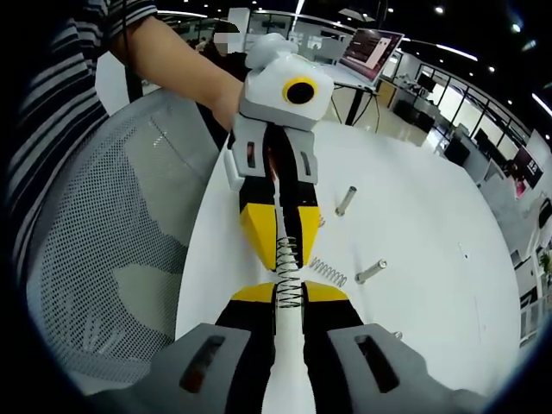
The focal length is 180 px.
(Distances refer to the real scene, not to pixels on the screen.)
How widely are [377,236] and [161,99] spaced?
0.413 meters

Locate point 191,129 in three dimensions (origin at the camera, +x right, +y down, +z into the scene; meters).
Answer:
(-0.167, -0.135, 0.281)

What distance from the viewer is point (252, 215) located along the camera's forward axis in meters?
0.122

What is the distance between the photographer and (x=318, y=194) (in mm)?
316

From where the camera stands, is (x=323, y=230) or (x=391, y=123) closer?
(x=323, y=230)

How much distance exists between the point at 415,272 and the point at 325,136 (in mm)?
394

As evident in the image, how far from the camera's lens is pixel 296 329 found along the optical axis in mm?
172

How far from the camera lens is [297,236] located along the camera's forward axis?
13.5 centimetres

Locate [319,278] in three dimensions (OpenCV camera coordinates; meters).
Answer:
(0.047, 0.094, 0.218)

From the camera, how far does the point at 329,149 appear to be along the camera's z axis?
0.422 m

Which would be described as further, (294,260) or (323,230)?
(323,230)

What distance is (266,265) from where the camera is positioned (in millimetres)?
120

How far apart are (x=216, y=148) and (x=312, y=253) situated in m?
0.283

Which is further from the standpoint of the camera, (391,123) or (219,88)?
(391,123)

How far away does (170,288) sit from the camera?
19.7 cm

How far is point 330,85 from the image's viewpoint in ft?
0.403

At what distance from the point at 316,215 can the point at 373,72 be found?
1.967 feet
